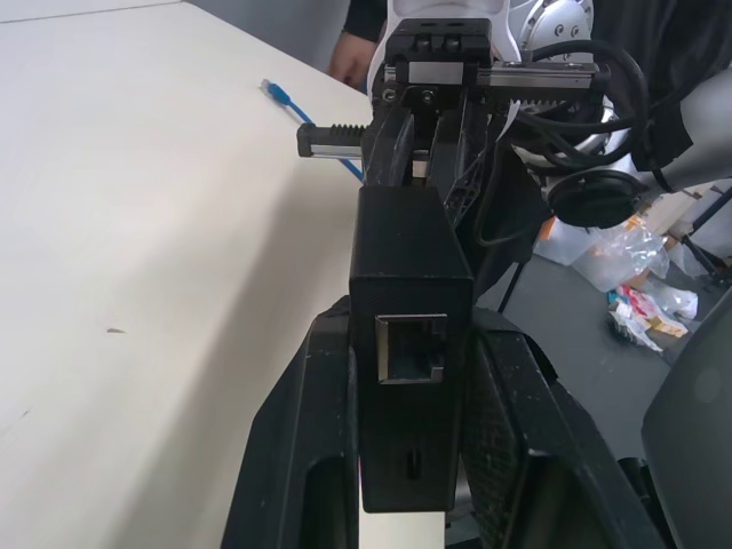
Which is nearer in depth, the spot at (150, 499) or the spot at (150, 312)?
The spot at (150, 499).
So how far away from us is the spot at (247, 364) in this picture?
~0.200 m.
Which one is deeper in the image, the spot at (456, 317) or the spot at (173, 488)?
The spot at (173, 488).
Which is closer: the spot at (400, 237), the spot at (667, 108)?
The spot at (400, 237).
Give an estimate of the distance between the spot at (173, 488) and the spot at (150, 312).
~0.078 m.
